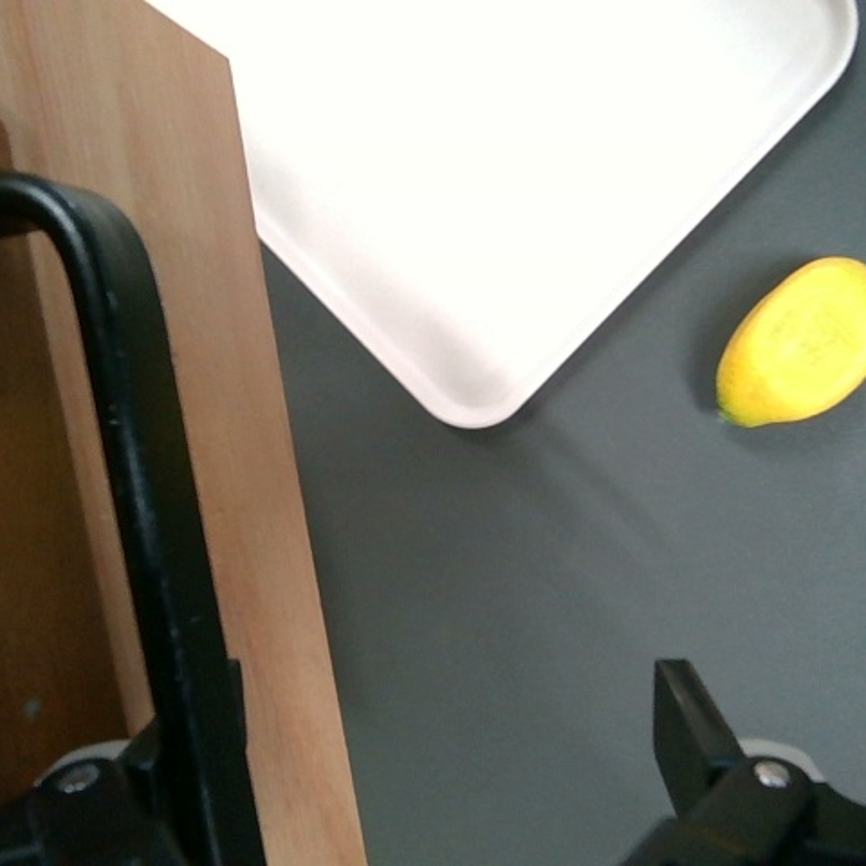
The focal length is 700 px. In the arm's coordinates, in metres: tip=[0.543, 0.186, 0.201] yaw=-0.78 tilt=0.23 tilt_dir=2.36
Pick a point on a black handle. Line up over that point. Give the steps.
Black handle: pixel (94, 239)
Spot straight below the gripper: (566, 481)
Error right in the image: about -0.038 m
Error up in the image: about 0.090 m
Image right, in the arm's axes = (cos(yaw), sin(yaw)) = (cos(-0.78), sin(-0.78)) = (0.711, -0.703)
Image up, in the arm's axes = (-sin(yaw), cos(yaw)) = (0.703, 0.711)
Move = error right * image right + error up * image up = -0.038 * (0.711, -0.703) + 0.090 * (0.703, 0.711) = (0.036, 0.091) m
Target = tip + move = (0.543, 0.186) + (0.036, 0.091) = (0.579, 0.277) m
Length of the move = sqrt(0.036^2 + 0.091^2) = 0.098 m
Already lined up (within 0.02 m)? 0.098 >= 0.02, so no
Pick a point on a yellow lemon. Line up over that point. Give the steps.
Yellow lemon: pixel (809, 343)
Spot straight below the gripper: (566, 481)
Error right in the image: about 0.109 m
Error up in the image: about 0.069 m
Image right, in the arm's axes = (cos(yaw), sin(yaw)) = (cos(-0.78), sin(-0.78)) = (0.711, -0.703)
Image up, in the arm's axes = (-sin(yaw), cos(yaw)) = (0.703, 0.711)
Move = error right * image right + error up * image up = 0.109 * (0.711, -0.703) + 0.069 * (0.703, 0.711) = (0.126, -0.028) m
Target = tip + move = (0.543, 0.186) + (0.126, -0.028) = (0.669, 0.158) m
Length of the move = sqrt(0.126^2 + (-0.028)^2) = 0.129 m
Already lined up (within 0.02 m)? 0.129 >= 0.02, so no
